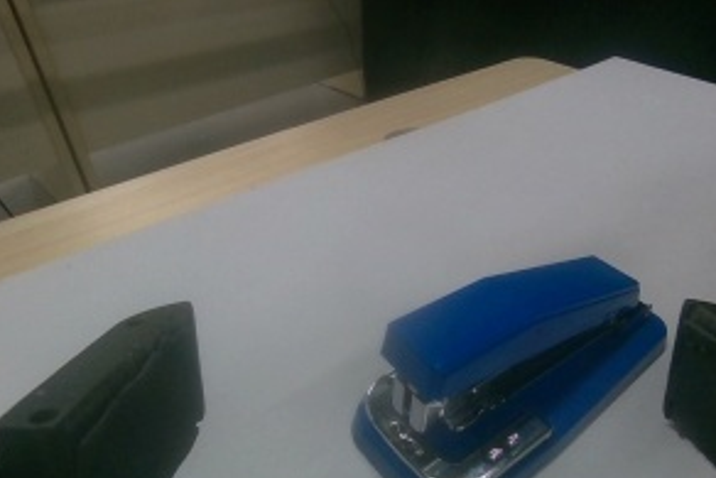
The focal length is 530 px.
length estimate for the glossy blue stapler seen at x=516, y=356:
4.6 inches
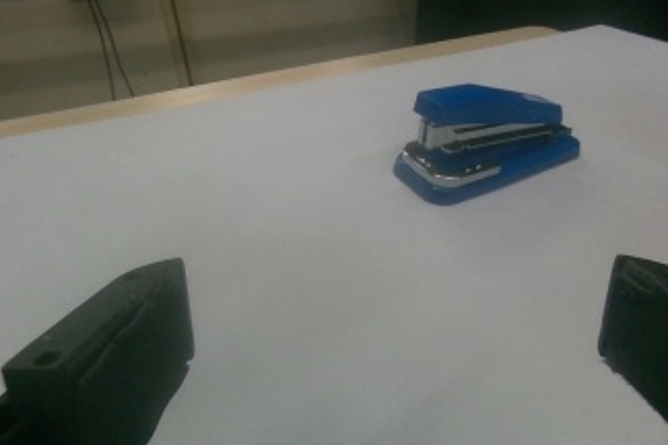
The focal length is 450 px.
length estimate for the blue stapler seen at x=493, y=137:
4.6 inches
